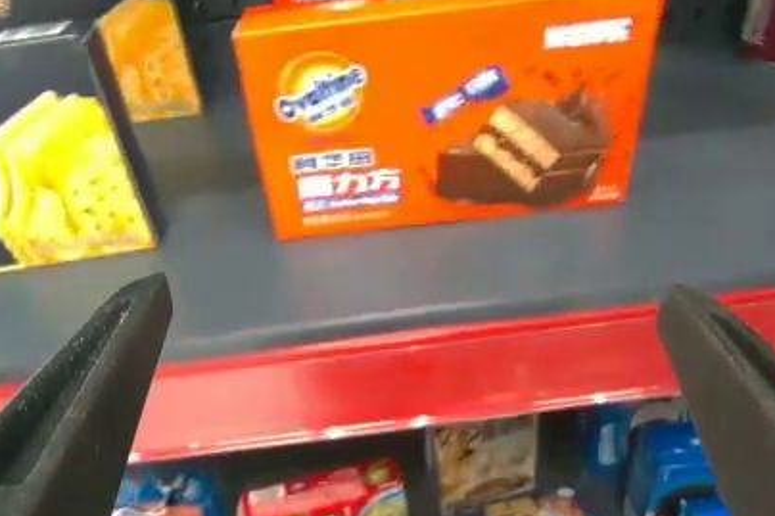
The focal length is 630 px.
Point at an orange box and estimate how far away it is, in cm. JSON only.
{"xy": [444, 100], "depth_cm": 26.2}
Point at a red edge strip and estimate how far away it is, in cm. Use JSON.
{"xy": [378, 384], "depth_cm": 25.5}
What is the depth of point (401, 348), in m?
0.249
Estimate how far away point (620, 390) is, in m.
0.266
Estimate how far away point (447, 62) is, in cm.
25.2
